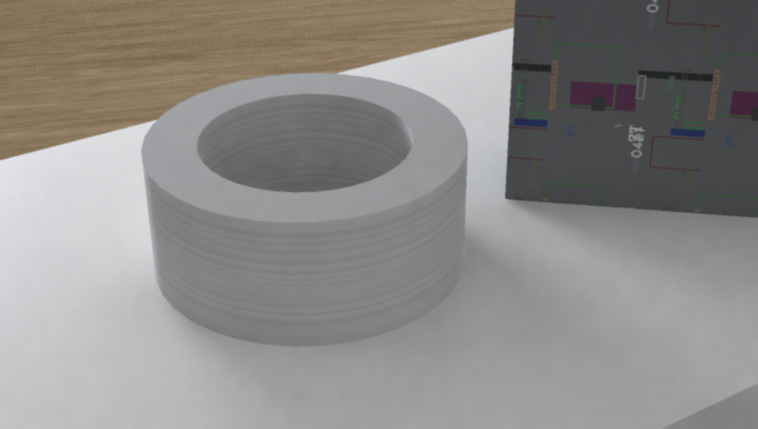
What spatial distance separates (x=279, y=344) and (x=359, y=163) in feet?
0.313

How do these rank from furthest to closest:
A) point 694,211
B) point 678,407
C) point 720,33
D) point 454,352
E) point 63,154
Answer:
point 63,154, point 694,211, point 720,33, point 454,352, point 678,407

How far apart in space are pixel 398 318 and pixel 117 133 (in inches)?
7.55

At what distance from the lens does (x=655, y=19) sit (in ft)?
1.483

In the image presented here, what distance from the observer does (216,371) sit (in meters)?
0.405

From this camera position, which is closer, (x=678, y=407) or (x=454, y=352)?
(x=678, y=407)

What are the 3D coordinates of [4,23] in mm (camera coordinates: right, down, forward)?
(-1040, -530, 3480)

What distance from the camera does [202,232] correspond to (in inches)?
15.91

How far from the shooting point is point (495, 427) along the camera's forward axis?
1.247 feet

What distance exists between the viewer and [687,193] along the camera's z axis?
0.485 metres

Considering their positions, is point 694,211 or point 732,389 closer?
point 732,389

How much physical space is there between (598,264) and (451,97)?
0.151 m

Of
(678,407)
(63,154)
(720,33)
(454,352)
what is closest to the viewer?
(678,407)

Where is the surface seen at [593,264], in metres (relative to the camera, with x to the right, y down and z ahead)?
(0.079, 0.018, 0.459)

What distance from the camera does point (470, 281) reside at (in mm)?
449

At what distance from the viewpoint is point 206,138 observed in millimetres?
452

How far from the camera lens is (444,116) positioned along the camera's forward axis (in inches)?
17.95

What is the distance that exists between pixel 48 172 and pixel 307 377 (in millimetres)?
181

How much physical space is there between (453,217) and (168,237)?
97 mm

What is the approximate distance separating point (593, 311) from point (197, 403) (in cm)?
13.9

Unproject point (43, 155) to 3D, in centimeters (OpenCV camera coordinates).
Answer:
(-14.3, -2.5, 53.5)

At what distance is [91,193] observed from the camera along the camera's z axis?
1.661 feet

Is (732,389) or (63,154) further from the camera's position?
(63,154)
